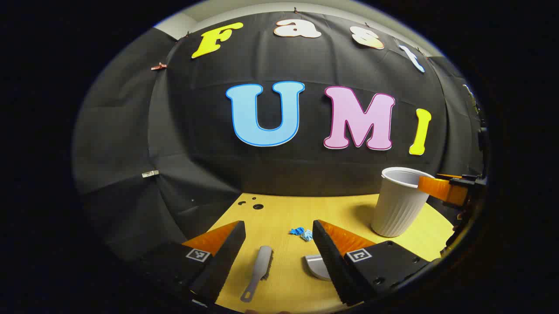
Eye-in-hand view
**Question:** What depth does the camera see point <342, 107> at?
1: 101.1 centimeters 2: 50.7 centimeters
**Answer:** 2

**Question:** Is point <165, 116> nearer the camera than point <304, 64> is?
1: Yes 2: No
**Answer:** 2

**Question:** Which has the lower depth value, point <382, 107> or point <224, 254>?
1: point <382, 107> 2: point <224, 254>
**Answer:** 2

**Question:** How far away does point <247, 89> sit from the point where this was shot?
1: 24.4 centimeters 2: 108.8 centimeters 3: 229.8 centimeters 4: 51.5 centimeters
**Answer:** 4

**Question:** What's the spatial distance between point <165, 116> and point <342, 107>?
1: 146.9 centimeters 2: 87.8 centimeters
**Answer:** 2

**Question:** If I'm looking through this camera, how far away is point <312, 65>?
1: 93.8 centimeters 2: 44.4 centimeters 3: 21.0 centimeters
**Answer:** 2

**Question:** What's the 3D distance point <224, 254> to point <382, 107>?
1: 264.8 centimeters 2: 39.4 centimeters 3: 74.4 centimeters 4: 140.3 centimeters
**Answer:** 3

